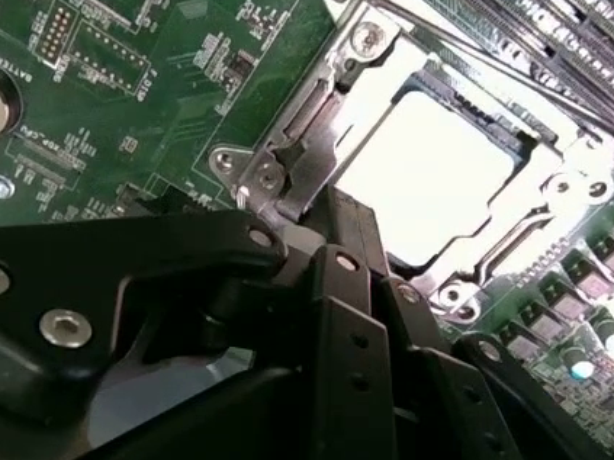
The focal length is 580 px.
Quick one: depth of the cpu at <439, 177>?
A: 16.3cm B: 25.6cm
A
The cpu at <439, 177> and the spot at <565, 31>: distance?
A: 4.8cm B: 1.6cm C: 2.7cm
A
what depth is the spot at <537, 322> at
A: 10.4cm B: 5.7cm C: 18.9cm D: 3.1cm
C
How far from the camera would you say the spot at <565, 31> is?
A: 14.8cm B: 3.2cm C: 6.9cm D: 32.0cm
A
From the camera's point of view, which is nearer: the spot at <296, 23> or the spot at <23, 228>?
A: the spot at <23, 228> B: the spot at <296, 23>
A
